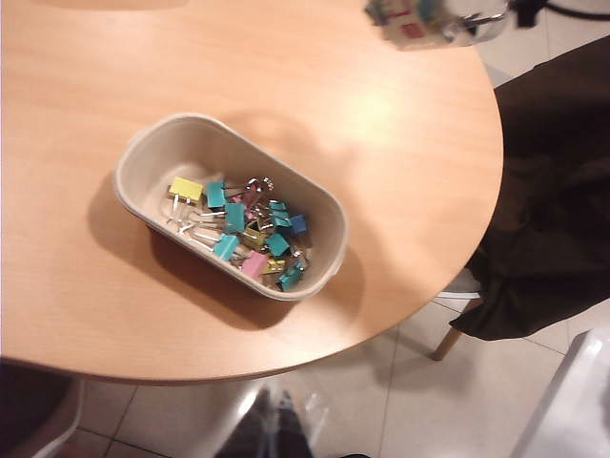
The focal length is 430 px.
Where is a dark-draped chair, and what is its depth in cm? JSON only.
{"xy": [543, 190], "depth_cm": 75.4}
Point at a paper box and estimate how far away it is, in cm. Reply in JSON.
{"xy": [143, 154], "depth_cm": 34.8}
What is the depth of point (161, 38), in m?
0.466
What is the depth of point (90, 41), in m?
0.434
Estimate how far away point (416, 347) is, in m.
1.208
